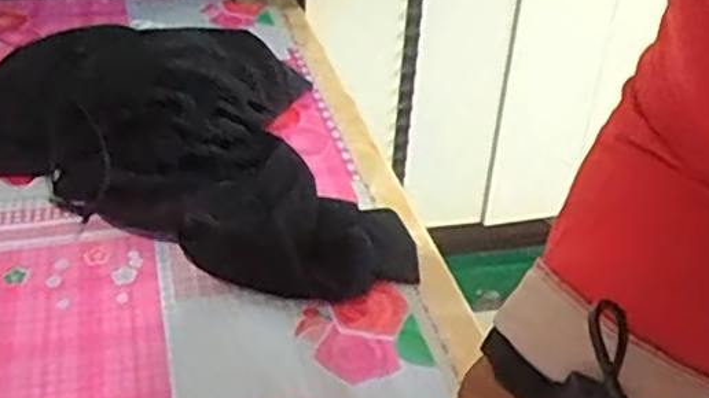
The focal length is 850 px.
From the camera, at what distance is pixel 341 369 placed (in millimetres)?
680

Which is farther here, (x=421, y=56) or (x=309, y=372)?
(x=421, y=56)

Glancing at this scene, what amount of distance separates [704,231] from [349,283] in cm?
37.2

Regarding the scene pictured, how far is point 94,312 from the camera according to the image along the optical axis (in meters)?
0.742

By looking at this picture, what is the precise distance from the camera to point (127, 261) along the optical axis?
31.43 inches

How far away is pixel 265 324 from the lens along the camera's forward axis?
72.0cm

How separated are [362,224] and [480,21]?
2.343 feet

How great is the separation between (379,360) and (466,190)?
934mm

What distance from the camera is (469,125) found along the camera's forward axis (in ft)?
4.994

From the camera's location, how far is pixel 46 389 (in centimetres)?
66.2

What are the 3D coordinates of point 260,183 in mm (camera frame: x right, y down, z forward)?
(-91, -15, 824)

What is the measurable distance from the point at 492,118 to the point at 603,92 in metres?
0.222

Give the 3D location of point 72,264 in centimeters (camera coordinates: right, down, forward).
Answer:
(-26.3, 6.1, 80.1)

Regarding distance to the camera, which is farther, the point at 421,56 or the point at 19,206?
the point at 421,56

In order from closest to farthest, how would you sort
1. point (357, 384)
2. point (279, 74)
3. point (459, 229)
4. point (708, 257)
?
point (708, 257)
point (357, 384)
point (279, 74)
point (459, 229)

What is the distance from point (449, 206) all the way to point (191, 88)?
72.7 centimetres

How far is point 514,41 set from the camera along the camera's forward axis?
4.777ft

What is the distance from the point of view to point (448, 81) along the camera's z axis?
146.3 centimetres

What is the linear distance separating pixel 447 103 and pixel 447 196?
0.189 metres

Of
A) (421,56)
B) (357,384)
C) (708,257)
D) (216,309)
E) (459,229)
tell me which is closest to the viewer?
(708,257)

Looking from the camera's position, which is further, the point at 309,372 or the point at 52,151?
the point at 52,151

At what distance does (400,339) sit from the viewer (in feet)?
2.308

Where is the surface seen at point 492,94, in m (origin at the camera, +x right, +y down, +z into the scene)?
(0.243, -0.185, 1.497)
